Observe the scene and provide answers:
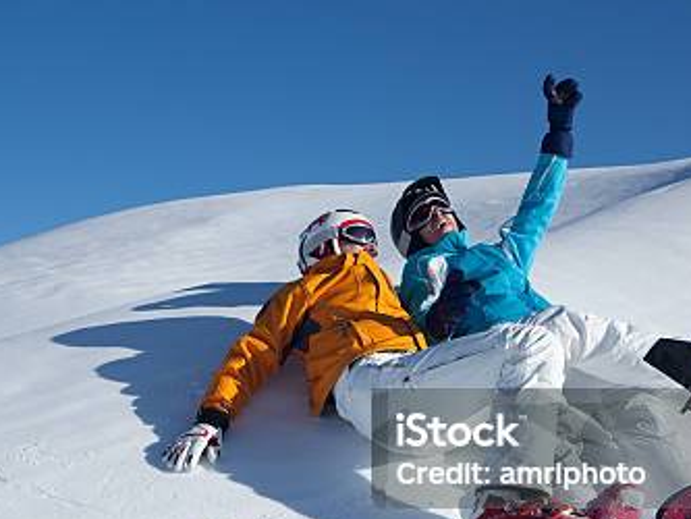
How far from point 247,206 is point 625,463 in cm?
1044

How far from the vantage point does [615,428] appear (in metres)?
3.45

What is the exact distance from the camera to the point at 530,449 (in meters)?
2.81

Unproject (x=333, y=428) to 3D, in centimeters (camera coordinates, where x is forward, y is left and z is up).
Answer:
(362, 5, -68)

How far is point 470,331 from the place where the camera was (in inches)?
161

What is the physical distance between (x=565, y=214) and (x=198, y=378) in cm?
720

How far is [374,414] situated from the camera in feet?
10.9

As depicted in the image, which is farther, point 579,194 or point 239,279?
point 579,194

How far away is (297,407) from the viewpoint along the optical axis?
12.5ft

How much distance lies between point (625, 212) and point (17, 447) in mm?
6004

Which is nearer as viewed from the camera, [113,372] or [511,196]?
[113,372]

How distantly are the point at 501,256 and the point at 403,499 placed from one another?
1702 millimetres

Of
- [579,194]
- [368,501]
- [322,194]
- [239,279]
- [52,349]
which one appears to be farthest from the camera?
[322,194]

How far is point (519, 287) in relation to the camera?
4322 millimetres

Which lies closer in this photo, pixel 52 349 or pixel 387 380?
pixel 387 380

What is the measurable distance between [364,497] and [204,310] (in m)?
2.61

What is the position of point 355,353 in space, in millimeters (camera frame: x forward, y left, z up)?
(3600, -39, -378)

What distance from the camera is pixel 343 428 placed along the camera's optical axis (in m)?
3.61

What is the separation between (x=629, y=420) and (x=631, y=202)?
5.68 m

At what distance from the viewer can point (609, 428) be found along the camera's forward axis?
11.4ft

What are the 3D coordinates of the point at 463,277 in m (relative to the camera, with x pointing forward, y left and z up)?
(4.27, -0.54, -0.09)

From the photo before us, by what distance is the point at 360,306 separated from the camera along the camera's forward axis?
3.83 m

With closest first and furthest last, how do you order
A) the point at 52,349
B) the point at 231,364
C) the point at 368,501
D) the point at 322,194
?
the point at 368,501 → the point at 231,364 → the point at 52,349 → the point at 322,194
